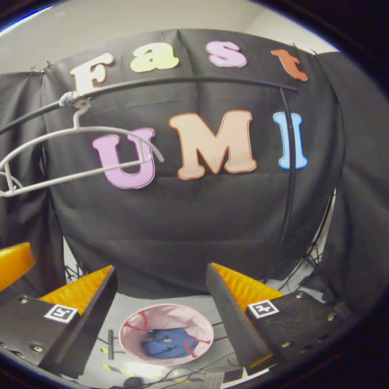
Who's farther from the camera here, the point at x=249, y=143 or the point at x=102, y=247?
The point at x=102, y=247.
Camera distance of the point at x=51, y=155? In mm, please.
674 millimeters.
Where along the depth axis is the point at x=22, y=148, counting from the camera? In mm, please.
147 millimeters.
i need the depth for the point at x=90, y=156
In mm, please.
702 millimeters.
What depth does the camera see the point at x=26, y=284 at? In mm, please.
475 millimeters.
please estimate depth for the point at x=116, y=253
In mm, please.
849 millimeters.
How far is the point at x=249, y=143 away from the point at x=51, y=155? In mm, please.
1001 millimeters.
